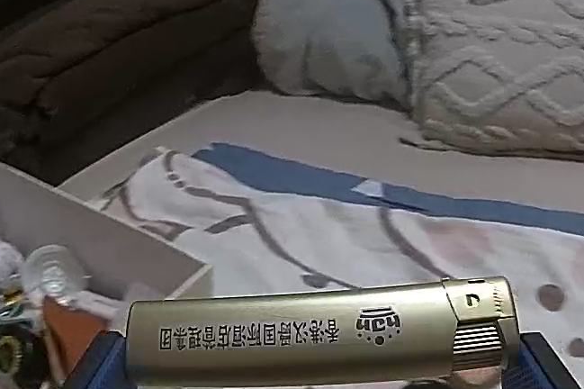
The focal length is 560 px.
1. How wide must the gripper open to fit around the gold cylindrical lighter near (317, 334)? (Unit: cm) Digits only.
1.9
